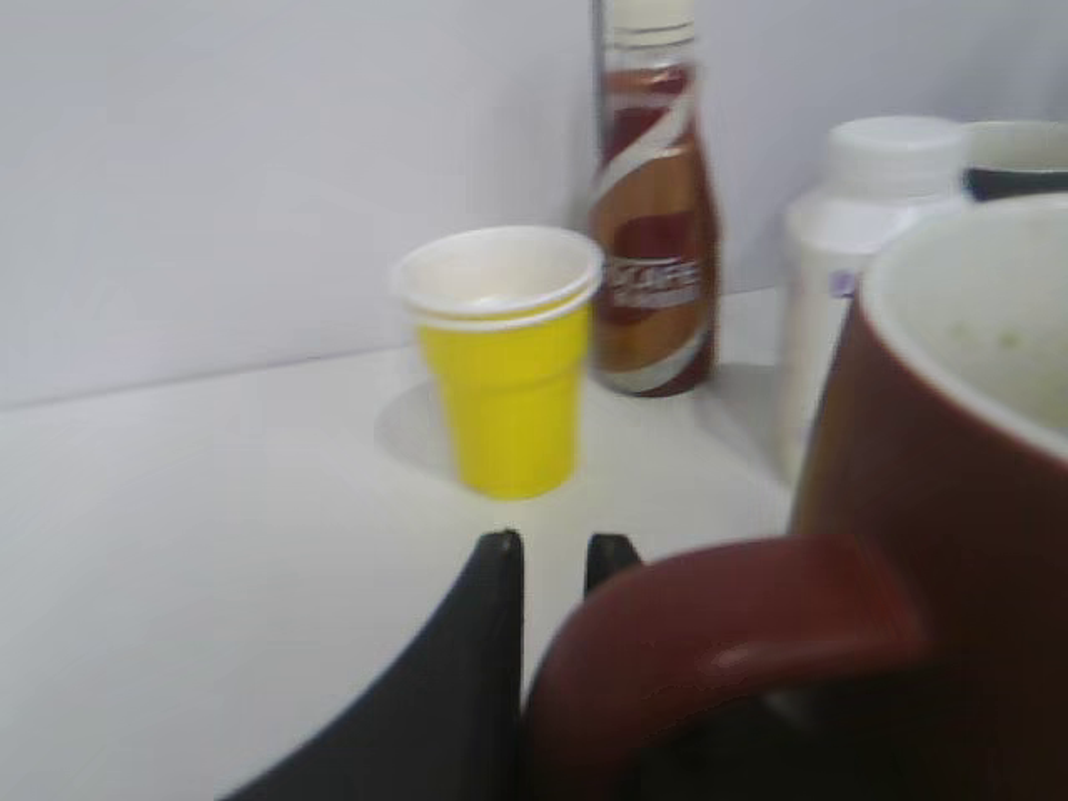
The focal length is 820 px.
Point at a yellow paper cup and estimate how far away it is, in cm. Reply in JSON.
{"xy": [503, 337], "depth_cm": 26.2}
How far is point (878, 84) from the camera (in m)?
0.406
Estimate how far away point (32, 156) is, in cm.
34.6
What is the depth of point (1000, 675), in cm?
7.0
